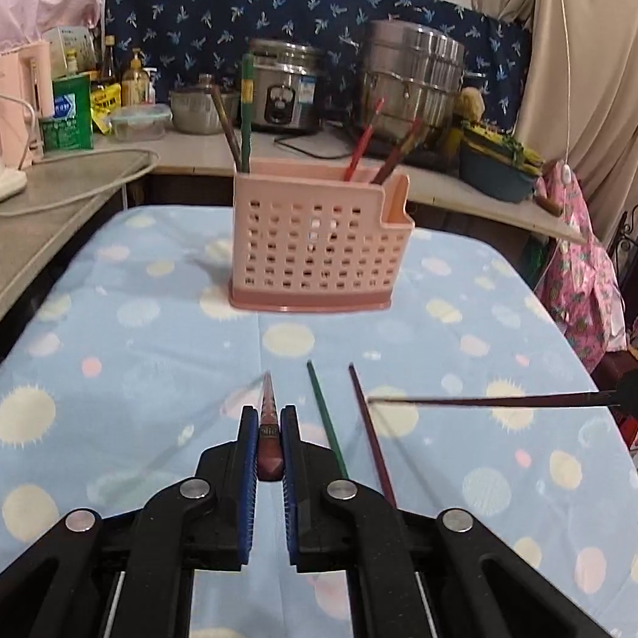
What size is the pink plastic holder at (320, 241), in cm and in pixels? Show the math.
Physical size ≈ 15.8 cm
Opposite edges: (319, 311), (326, 164)
Size in pixels = √((326 - 319)² + (311 - 164)²) = 147 px
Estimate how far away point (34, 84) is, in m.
0.475
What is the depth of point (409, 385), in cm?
32.9
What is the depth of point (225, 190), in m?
0.702
